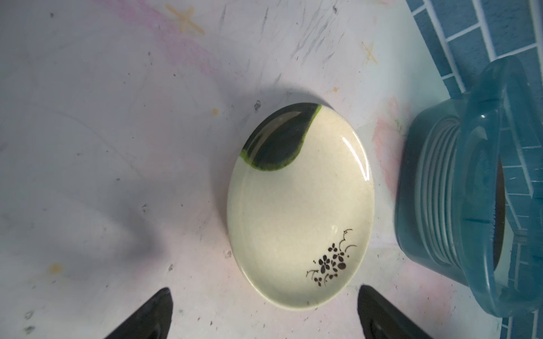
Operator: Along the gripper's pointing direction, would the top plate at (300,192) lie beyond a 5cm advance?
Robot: yes
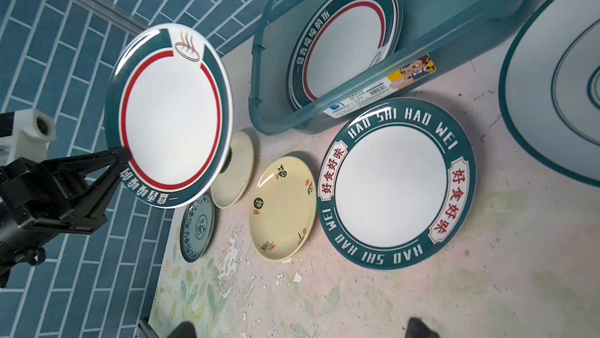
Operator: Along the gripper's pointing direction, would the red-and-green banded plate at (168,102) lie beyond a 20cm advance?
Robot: yes
